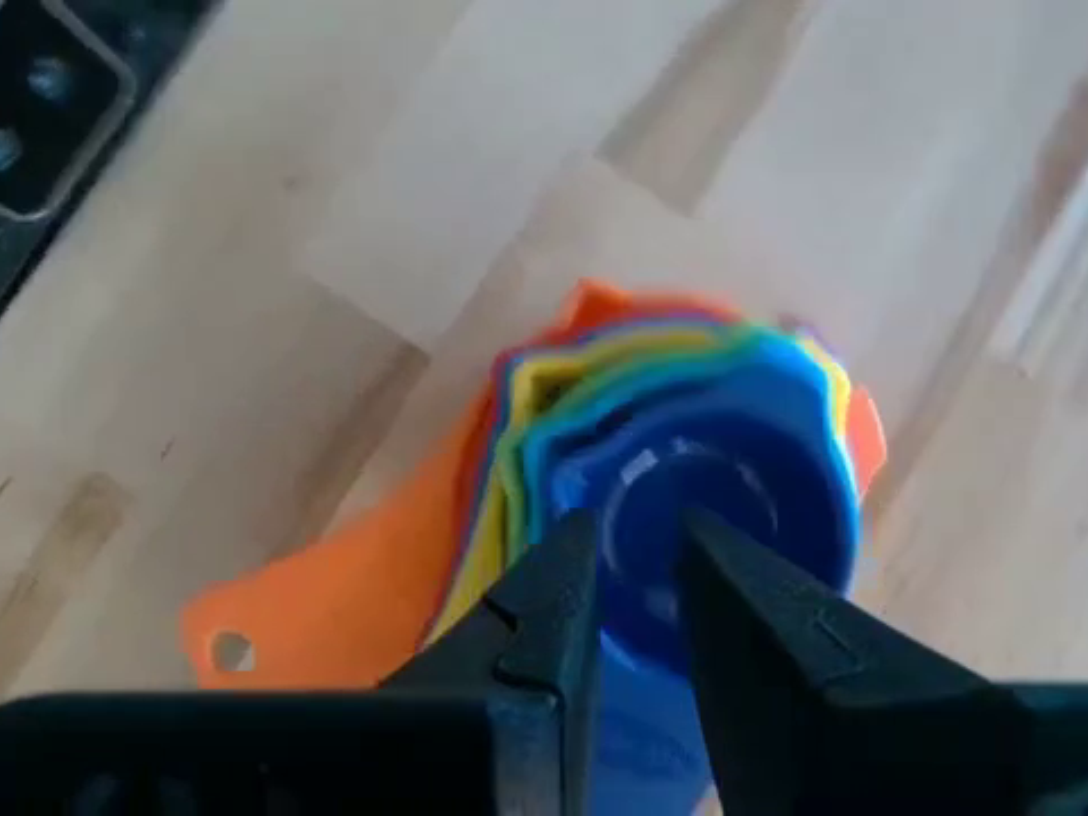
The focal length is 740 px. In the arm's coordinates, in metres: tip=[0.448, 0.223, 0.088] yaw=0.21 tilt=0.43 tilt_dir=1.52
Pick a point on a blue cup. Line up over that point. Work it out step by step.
Blue cup: at (685, 490)
Spot straight below the gripper: (618, 520)
Gap right in the picture: about 0.012 m
Gap up in the picture: about 0.006 m
Picture right, in the arm's axes = (cos(yaw), sin(yaw)) = (cos(0.21), sin(0.21)) = (0.978, 0.208)
Picture up, in the arm's axes = (-sin(yaw), cos(yaw)) = (-0.208, 0.978)
Move = gap right * picture right + gap up * picture up = 0.012 * (0.978, 0.208) + 0.006 * (-0.208, 0.978) = (0.010, 0.008) m
Target = tip + move = (0.448, 0.223) + (0.010, 0.008) = (0.458, 0.231) m
Distance to move = sqrt(0.010^2 + 0.008^2) = 0.013 m
Lined up to begin with (within 0.02 m)? 0.013 < 0.02, so yes
